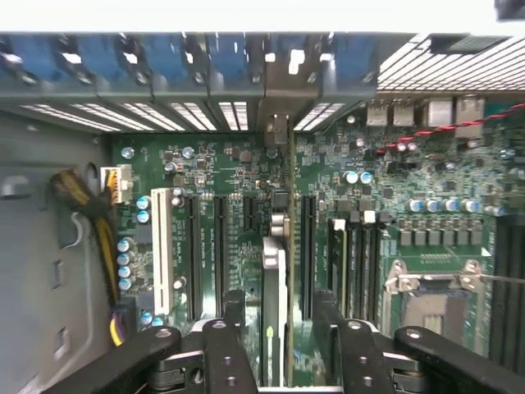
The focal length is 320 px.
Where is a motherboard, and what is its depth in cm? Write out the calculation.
Location: (383, 209)
Opposite edges: (118, 271), (494, 226)
Apparent span = √((494 − 118)² + (271 − 226)²) = 379 px
Real span ≈ 27.4 cm
Depth = focal length × real span / apparent span = 320 × 27.4 / 379 = 23.1 cm
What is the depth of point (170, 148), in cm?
22.4
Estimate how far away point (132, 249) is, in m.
0.227
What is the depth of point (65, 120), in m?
0.160
